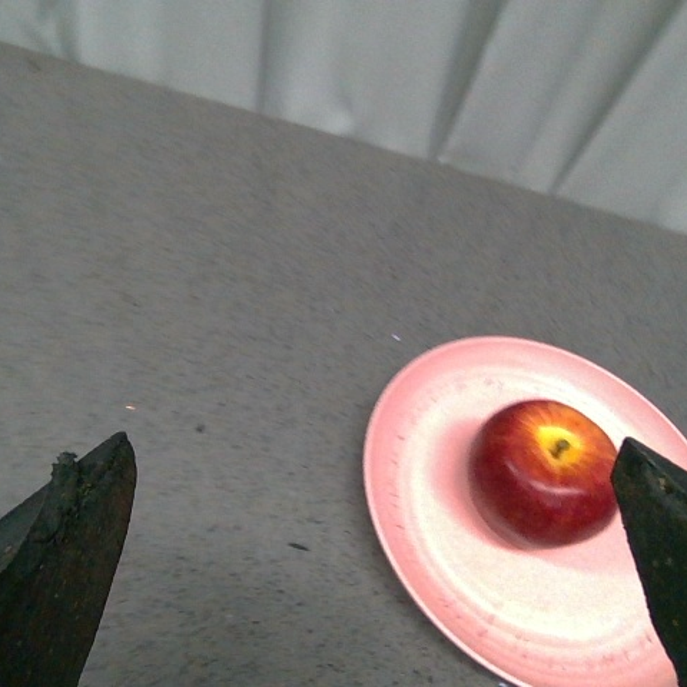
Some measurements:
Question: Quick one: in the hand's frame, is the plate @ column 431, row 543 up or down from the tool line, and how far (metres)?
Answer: 0.191 metres down

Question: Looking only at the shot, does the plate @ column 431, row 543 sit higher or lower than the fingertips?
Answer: lower

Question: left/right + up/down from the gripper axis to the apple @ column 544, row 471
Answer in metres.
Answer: 0.106 metres to the right; 0.130 metres down

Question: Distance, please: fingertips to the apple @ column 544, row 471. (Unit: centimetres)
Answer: about 21.8 centimetres

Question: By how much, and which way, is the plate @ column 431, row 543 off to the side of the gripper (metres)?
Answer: 0.056 metres to the right

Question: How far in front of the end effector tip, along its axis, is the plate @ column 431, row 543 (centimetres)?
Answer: about 14.9 centimetres

